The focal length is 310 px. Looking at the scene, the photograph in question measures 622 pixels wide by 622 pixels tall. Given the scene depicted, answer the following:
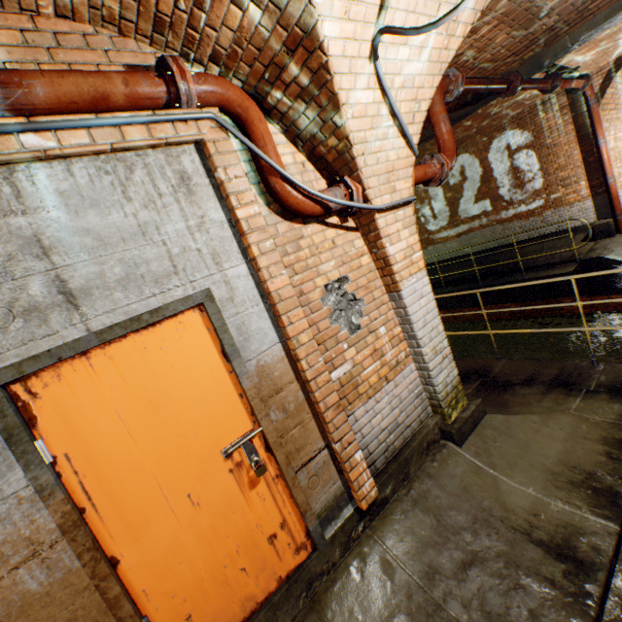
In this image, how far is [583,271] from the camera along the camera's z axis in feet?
25.4

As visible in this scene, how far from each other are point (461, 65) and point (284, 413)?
583cm

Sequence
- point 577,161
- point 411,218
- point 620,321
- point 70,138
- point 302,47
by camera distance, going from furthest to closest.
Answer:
point 577,161 → point 620,321 → point 411,218 → point 302,47 → point 70,138

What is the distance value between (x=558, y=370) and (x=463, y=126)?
26.7ft

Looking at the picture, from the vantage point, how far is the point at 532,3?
12.9 feet

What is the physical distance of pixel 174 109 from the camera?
7.01ft

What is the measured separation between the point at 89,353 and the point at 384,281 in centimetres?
255

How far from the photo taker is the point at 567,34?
15.3ft

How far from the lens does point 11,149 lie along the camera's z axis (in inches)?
62.9

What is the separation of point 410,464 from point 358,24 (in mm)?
3663

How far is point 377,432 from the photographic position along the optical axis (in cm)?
304

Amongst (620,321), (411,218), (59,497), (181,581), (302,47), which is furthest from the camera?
(620,321)

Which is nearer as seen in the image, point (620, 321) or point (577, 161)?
point (620, 321)

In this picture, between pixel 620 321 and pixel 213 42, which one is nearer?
pixel 213 42

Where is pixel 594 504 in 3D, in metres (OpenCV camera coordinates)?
(2.30, 1.58, 2.53)

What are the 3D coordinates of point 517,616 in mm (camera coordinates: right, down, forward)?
(1371, 2029, 2064)

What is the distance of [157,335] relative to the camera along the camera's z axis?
1.99m

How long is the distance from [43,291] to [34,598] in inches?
61.0

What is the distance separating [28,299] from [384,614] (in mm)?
3073

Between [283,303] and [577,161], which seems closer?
[283,303]

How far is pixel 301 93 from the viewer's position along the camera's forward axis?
2371 millimetres

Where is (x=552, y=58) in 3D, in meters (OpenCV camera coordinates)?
(3.89, -4.07, 5.02)

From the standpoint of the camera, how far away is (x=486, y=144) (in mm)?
10211
